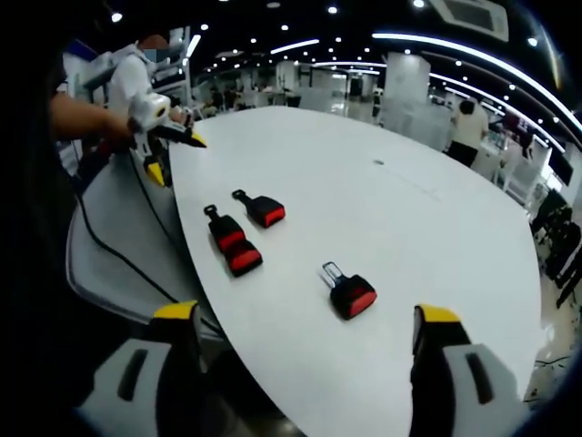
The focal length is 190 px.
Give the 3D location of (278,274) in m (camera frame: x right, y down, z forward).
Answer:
(-0.027, 0.076, 0.280)

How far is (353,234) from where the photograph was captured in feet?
1.126

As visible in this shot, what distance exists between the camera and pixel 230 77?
165.02 inches

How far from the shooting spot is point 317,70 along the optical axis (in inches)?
150.55

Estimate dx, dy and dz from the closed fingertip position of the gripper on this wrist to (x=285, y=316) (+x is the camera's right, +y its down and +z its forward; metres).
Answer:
(-0.020, 0.060, 0.105)

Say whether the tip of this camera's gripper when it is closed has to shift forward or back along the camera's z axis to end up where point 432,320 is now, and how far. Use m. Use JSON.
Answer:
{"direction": "back", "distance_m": 0.059}

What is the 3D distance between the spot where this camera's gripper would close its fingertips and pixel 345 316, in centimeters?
12.4

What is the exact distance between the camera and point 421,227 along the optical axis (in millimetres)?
359

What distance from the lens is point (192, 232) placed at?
345mm

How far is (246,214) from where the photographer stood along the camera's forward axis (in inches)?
15.22

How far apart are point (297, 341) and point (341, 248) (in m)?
0.172

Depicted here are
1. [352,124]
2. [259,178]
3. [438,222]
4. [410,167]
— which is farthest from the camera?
[352,124]

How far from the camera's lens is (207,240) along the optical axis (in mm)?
329

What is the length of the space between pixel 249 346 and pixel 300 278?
124 mm

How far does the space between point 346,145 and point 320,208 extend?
461 millimetres

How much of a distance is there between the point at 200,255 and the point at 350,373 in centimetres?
29.3

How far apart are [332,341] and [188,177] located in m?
0.576

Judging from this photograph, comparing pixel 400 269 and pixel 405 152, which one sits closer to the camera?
pixel 400 269

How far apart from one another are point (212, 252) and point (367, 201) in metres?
0.345

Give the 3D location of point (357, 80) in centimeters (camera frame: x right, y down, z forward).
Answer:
(140.3, -328.9, 339.0)

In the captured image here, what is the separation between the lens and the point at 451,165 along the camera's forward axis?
690 mm

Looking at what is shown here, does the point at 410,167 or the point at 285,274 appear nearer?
the point at 285,274

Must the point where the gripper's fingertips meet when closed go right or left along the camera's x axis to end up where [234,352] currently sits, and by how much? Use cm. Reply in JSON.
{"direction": "left", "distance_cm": 8.4}

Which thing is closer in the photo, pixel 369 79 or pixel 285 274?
pixel 285 274

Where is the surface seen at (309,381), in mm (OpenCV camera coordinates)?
(14, 181, 165)

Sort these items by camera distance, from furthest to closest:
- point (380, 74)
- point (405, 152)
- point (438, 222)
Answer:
point (380, 74) > point (405, 152) > point (438, 222)

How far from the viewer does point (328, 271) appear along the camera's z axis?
28.3 centimetres
